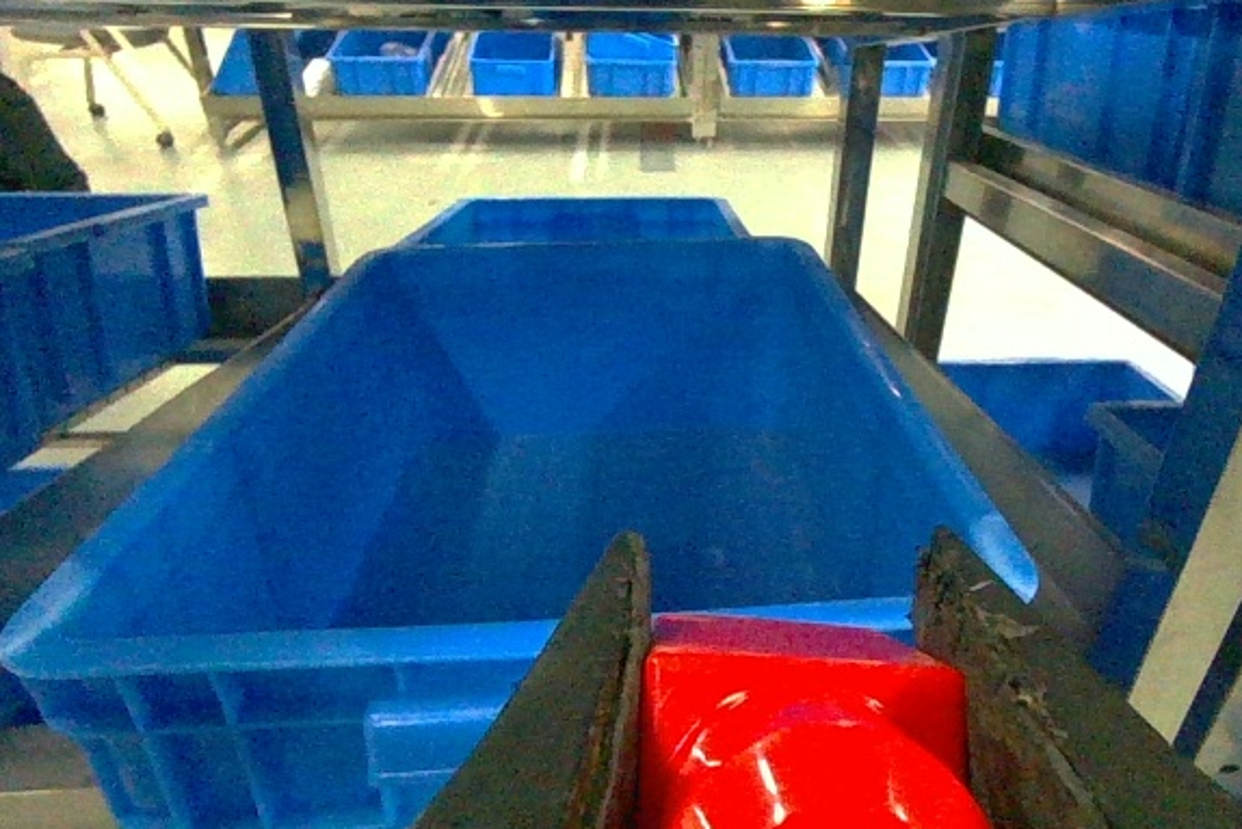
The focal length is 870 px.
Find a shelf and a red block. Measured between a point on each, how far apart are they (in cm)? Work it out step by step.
Shelf: pixel (957, 193), depth ≈ 100.7 cm
Red block: pixel (799, 747), depth ≈ 6.9 cm
Offset in the image plane ≈ 36.8 cm
Depth offset = 100.7 - 6.9 = 93.8 cm
Distance = sqrt(offset in the image plane^2 + depth offset^2) = sqrt(36.8^2 + 93.8^2) = 100.8 cm
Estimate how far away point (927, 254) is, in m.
1.052
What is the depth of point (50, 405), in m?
0.792
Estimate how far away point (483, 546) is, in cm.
58.9
